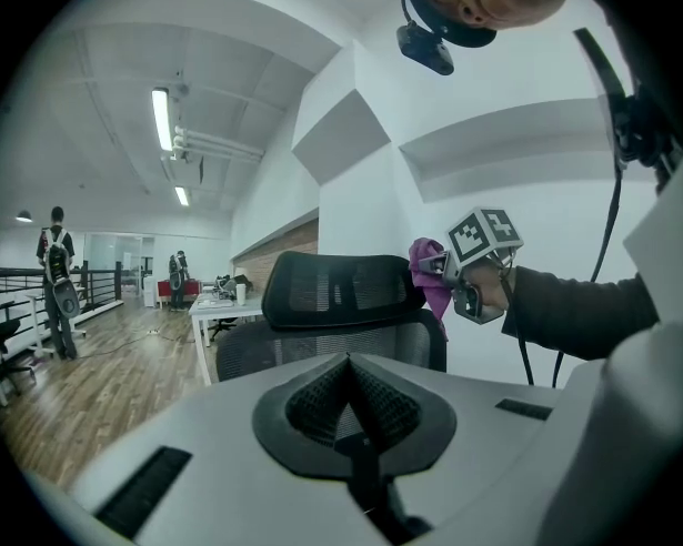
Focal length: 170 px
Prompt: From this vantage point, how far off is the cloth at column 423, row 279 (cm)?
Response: 33.4 cm from the camera.

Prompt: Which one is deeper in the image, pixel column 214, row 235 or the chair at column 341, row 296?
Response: The more distant is pixel column 214, row 235.

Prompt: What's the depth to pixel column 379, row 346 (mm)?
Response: 376 mm or so.

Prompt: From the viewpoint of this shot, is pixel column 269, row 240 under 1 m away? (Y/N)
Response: N

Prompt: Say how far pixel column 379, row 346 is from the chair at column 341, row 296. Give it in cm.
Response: My estimate is 15.3 cm.

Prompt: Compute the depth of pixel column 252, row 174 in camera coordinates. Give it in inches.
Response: Depth: 98.3 in.

